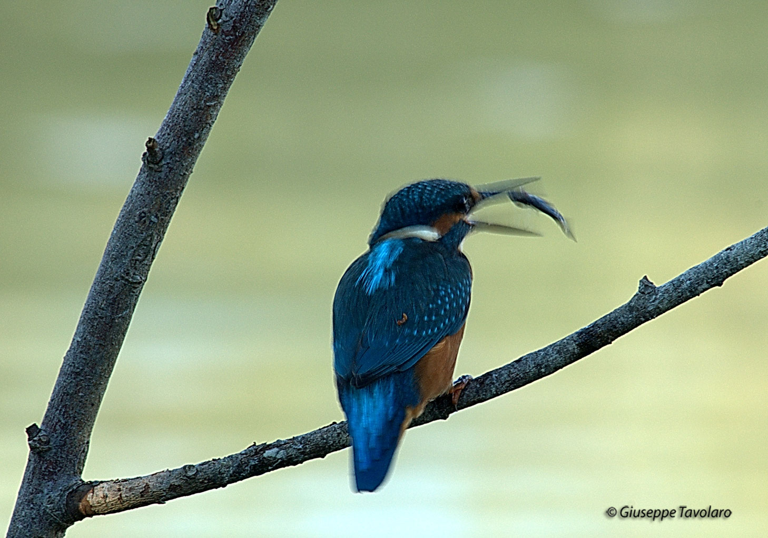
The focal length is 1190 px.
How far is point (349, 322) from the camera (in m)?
0.491
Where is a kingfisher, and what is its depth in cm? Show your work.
Position in the image: (409, 311)
Edges: (356, 489), (460, 182)
Size in pixels = sqrt((460 - 356)^2 + (489 - 182)^2) = 324 px
Actual size ≈ 13.5 cm
Distance = focal length * actual size / size in pixels = 1190 * 13.5 / 324 = 49.6 cm
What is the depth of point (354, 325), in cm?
49.0
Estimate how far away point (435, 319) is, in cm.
49.6
